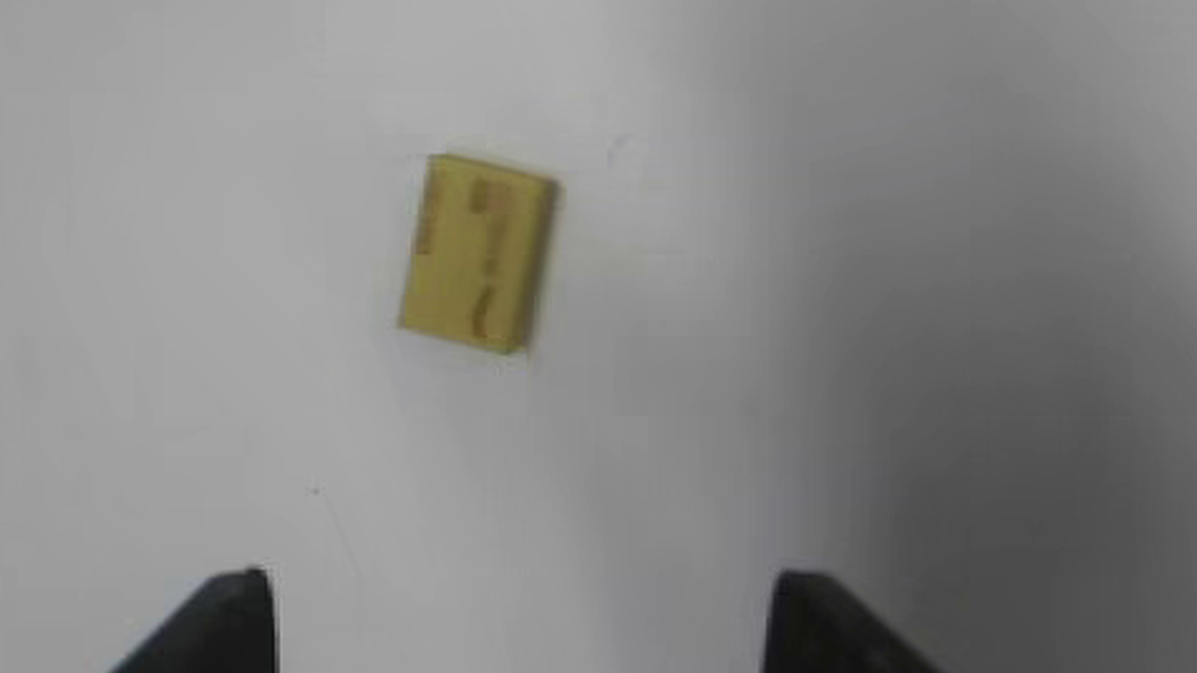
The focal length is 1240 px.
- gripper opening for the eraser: 0.9 in
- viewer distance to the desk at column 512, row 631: 9.1 in
